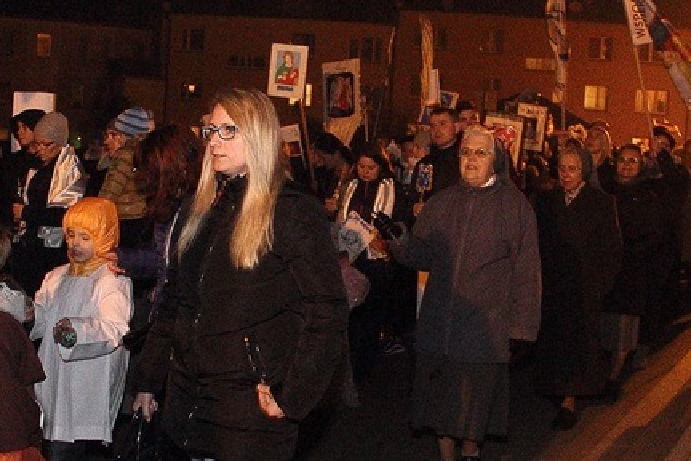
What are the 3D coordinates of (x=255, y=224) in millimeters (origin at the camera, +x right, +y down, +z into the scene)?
(-317, -20, 4504)

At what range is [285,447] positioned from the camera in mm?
4586

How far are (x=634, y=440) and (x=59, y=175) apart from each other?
435cm

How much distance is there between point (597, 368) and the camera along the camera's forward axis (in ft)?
32.4

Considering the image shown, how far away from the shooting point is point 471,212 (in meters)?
7.65

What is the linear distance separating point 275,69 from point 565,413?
4938 mm

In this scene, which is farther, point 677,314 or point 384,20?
point 384,20

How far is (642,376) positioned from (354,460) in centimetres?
451

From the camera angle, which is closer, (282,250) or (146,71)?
(282,250)

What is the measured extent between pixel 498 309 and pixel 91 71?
70.8 m

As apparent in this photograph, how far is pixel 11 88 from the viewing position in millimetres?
73539

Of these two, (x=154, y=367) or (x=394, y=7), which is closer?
(x=154, y=367)

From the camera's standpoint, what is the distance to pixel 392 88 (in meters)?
74.6

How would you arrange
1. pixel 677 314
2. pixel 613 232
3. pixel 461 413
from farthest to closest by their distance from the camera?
pixel 677 314
pixel 613 232
pixel 461 413

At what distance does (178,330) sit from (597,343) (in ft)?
19.0

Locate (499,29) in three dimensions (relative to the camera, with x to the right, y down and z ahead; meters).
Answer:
(9.05, -11.80, 76.93)

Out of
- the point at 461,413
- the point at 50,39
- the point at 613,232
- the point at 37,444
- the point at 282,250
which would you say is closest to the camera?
the point at 37,444

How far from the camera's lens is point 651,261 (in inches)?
475

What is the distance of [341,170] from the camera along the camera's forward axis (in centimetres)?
1253

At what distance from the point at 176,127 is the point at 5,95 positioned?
70.2 metres

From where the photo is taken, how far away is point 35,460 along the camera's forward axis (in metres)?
3.67

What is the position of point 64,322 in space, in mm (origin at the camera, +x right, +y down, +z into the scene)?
(-1307, 428, 5921)

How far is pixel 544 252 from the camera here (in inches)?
394
